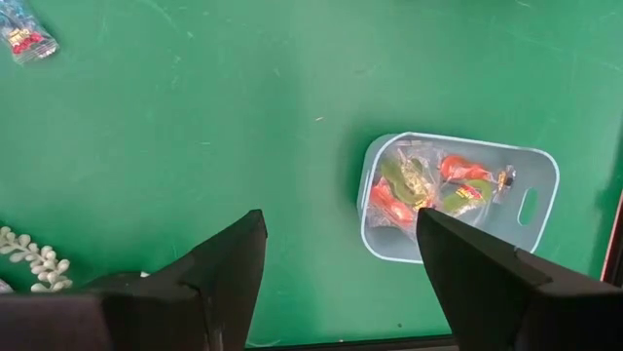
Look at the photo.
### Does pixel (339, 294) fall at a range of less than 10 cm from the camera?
No

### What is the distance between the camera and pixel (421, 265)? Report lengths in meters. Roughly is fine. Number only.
0.33

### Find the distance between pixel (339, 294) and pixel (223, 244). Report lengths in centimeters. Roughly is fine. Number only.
28

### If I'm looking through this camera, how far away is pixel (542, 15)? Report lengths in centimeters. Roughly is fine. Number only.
28

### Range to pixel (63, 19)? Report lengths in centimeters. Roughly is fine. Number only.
25

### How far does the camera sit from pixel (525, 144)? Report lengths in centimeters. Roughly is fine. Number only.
30

